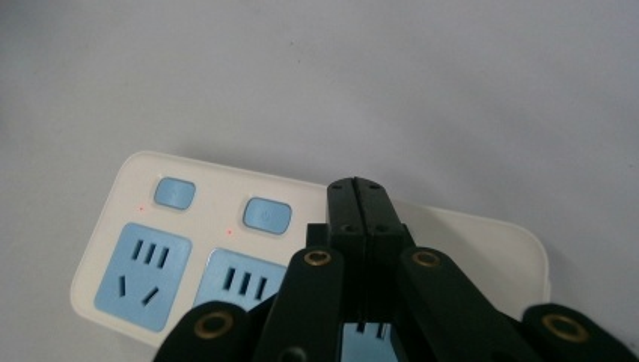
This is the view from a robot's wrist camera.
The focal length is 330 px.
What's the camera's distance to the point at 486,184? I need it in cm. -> around 13.3 cm
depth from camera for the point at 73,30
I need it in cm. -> around 22.5 cm
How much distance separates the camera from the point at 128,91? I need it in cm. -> around 19.5 cm
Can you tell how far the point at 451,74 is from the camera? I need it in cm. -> around 15.0 cm
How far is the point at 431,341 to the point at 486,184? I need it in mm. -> around 98 mm
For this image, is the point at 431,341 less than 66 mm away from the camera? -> yes
